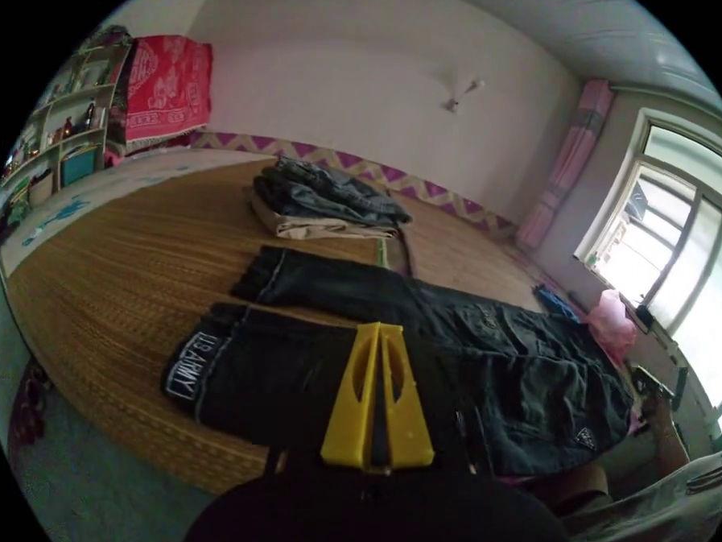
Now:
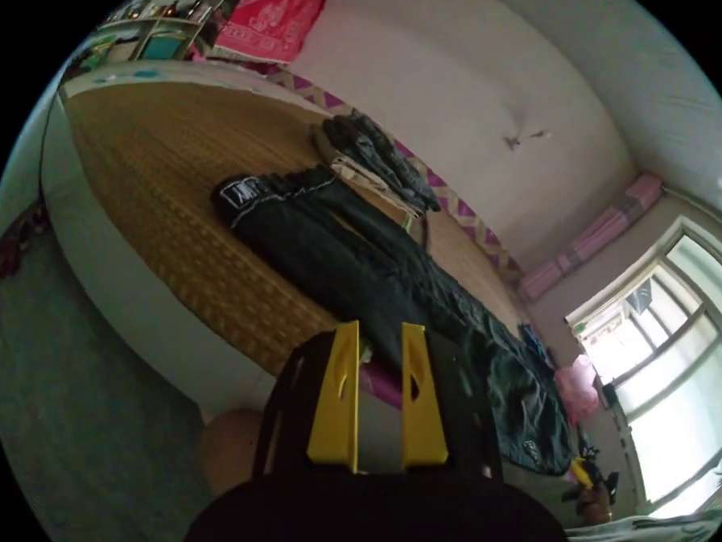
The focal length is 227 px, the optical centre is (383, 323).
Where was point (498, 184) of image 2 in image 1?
[456, 151]
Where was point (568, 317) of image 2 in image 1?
[577, 253]
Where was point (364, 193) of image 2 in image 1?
[324, 247]
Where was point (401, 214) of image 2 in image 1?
[372, 246]
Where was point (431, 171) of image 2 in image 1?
[385, 166]
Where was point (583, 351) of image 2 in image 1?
[605, 284]
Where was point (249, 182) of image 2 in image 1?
[190, 353]
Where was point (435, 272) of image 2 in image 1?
[430, 297]
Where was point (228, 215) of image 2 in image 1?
[192, 407]
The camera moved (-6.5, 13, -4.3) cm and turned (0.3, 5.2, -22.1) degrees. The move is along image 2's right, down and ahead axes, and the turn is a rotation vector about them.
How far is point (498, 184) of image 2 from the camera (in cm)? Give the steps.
In image 1: (456, 151)
Lens distortion: too large to triangulate
Estimated depth ≈ 199.0 cm
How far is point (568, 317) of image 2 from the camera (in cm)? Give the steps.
In image 1: (577, 253)
Lens distortion: too large to triangulate
Estimated depth ≈ 187.0 cm
